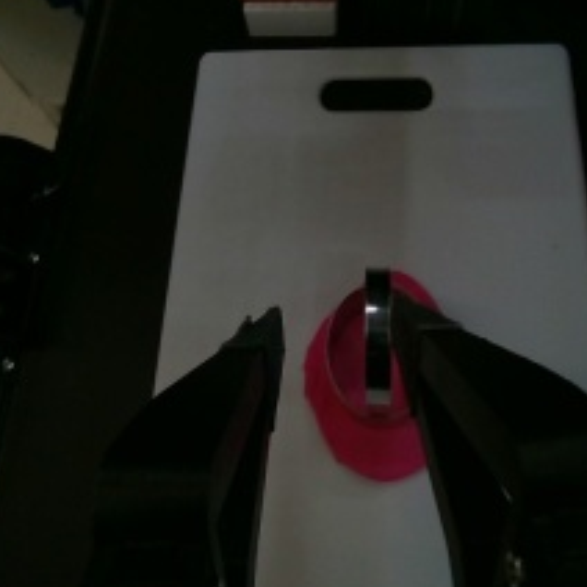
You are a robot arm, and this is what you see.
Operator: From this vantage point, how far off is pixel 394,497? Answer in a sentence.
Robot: As far as I can tell, pixel 394,497 is 0.229 m from the camera.
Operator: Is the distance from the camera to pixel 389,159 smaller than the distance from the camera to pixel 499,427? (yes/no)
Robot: no
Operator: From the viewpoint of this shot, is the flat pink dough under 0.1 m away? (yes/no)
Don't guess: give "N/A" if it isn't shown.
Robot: no
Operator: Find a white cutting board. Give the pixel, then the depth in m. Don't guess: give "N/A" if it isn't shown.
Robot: 488,170, 0.275 m
